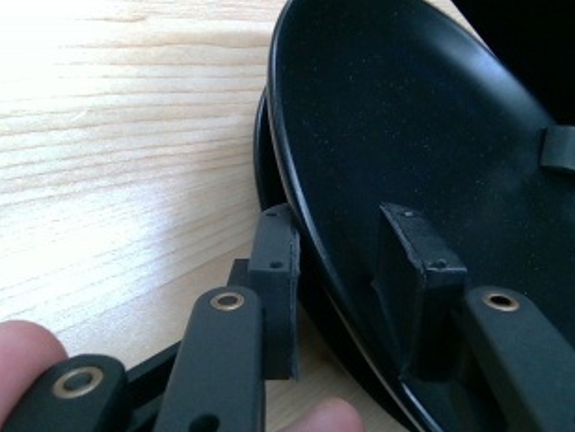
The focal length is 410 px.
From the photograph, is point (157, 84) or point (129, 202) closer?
point (129, 202)

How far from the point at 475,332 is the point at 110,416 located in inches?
2.18

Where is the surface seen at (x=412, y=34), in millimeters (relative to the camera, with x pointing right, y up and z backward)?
(66, 95, -209)

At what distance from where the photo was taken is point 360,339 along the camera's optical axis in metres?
0.088

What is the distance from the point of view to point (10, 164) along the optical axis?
130 mm

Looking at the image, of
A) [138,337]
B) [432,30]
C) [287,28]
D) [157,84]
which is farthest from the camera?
[432,30]

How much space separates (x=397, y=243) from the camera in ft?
0.287

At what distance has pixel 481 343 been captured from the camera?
0.204 feet

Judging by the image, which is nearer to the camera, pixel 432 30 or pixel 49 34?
pixel 49 34

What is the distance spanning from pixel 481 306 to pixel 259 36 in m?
0.197

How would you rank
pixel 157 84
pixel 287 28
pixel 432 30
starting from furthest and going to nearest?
pixel 432 30, pixel 157 84, pixel 287 28

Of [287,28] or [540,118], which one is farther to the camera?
[540,118]

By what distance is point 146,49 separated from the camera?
0.179m

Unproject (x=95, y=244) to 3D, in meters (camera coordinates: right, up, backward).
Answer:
(-0.061, -0.009, -0.130)

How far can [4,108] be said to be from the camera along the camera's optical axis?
0.137 m

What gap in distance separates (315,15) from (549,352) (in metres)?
0.156

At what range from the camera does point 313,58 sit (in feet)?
0.549

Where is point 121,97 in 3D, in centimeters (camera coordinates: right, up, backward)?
(-6.5, 4.7, -16.1)

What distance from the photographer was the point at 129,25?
18.1 centimetres

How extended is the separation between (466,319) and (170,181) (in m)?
0.117

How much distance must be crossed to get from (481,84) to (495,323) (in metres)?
0.197

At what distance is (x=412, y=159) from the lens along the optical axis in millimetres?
190

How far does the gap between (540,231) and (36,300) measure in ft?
0.722
